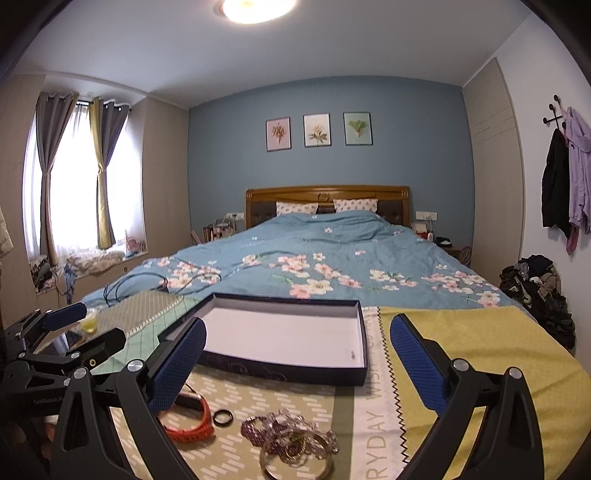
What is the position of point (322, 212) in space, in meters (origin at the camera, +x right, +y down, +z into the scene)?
(0.261, -0.446, 2.283)

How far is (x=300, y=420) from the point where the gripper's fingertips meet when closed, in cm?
14.9

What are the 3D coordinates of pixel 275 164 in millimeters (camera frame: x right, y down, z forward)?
(-246, -1057, 2464)

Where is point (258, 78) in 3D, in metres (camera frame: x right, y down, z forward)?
(-0.445, -2.077, 2.039)

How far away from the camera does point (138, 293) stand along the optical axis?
0.50 meters

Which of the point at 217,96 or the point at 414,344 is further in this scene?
the point at 217,96

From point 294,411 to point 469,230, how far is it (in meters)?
2.77

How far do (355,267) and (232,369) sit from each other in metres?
0.82

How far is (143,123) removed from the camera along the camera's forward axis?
185.0 centimetres

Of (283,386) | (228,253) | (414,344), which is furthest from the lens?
(228,253)

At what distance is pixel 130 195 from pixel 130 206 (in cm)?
13.4

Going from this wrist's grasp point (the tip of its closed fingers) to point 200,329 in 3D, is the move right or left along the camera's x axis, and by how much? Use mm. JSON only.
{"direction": "left", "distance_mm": 49}

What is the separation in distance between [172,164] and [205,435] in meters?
3.06

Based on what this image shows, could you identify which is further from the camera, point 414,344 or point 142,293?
point 142,293

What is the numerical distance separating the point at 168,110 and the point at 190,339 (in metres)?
3.27

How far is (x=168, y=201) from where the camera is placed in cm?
246.6

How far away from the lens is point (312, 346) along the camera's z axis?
0.32 metres

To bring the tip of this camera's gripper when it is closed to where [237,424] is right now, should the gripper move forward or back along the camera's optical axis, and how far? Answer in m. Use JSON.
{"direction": "forward", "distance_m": 0.054}

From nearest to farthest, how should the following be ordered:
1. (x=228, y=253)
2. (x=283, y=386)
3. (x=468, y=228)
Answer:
1. (x=283, y=386)
2. (x=228, y=253)
3. (x=468, y=228)

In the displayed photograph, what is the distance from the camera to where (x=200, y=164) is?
106.25 inches

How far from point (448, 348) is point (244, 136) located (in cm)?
286.5

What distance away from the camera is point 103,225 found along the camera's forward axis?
5.990 ft

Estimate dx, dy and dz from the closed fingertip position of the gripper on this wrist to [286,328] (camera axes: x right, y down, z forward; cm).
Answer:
(-1.8, 8.8, 24.8)

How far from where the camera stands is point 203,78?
1.82 m

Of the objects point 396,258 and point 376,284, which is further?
point 396,258

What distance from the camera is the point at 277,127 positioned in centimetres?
234.7

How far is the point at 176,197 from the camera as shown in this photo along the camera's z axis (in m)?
2.60
